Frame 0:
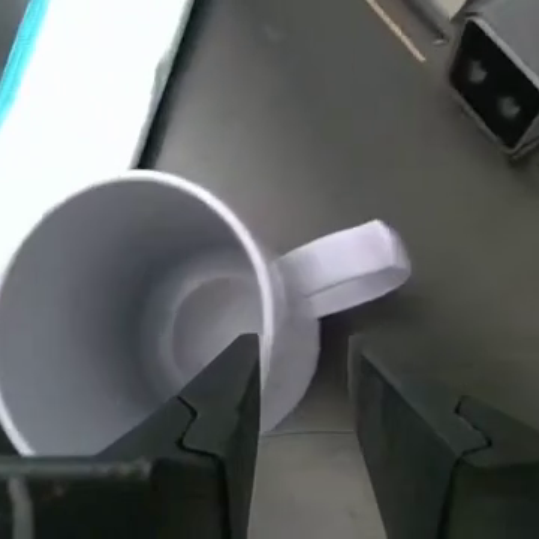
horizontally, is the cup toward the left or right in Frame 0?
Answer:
left
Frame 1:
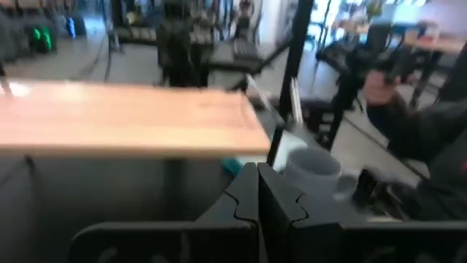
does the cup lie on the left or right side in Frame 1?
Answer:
right
